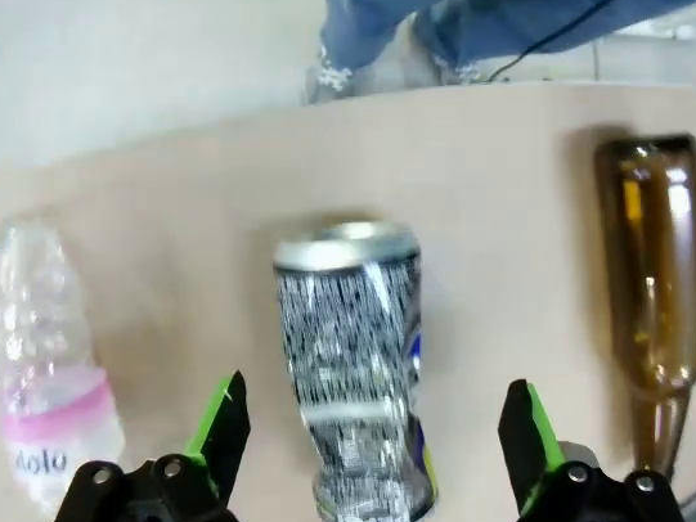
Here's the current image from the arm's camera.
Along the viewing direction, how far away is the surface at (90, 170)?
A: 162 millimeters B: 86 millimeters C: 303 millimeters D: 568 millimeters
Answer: A
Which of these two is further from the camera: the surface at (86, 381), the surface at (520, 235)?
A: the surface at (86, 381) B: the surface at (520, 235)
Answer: B
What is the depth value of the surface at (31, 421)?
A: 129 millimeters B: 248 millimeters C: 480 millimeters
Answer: A
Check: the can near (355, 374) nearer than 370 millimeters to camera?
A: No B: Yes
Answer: B
